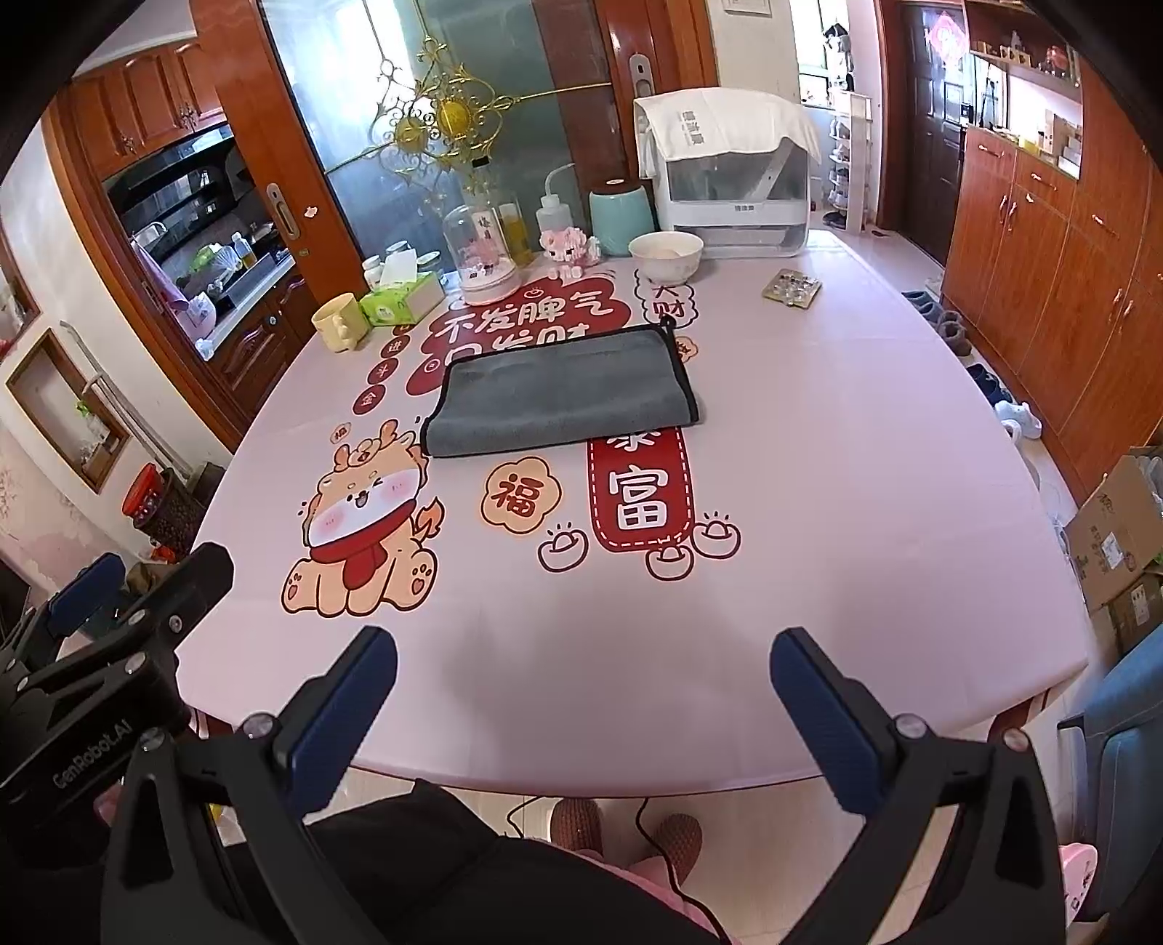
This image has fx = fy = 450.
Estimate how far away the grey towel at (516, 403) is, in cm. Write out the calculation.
Actual size ~ 30.3 cm
Opposite edges: (425, 421), (685, 370)
Size in pixels = sqrt((685 - 425)**2 + (421 - 370)**2) = 265 px
Depth = focal length * actual size / size in pixels = 450 * 30.3 / 265 = 51.5 cm
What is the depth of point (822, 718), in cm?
8.0
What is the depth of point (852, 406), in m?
0.422
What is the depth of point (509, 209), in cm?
70.0
